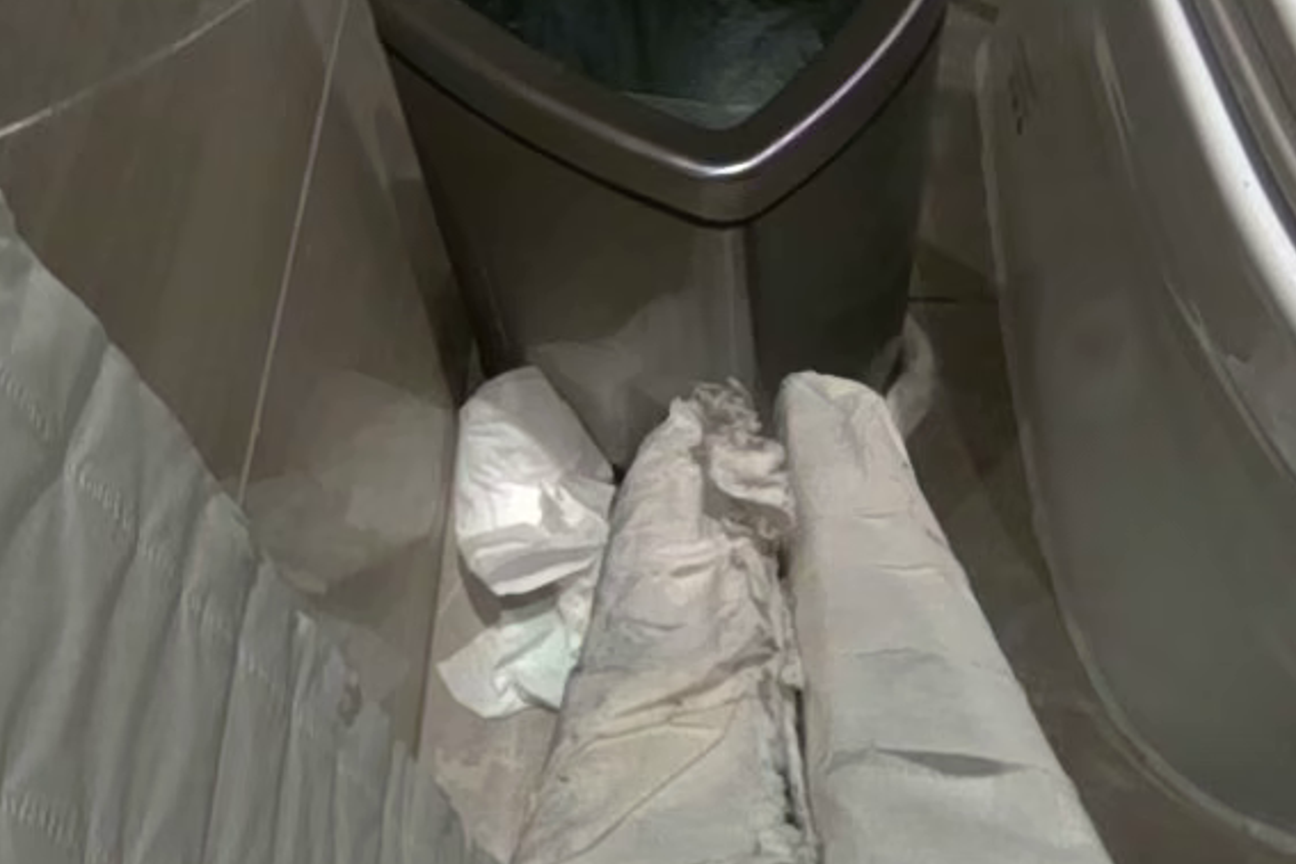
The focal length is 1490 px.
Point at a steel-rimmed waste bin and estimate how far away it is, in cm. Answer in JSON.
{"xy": [659, 138], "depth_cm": 58.7}
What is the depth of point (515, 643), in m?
0.805
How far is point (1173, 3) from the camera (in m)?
0.437
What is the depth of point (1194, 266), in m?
0.425
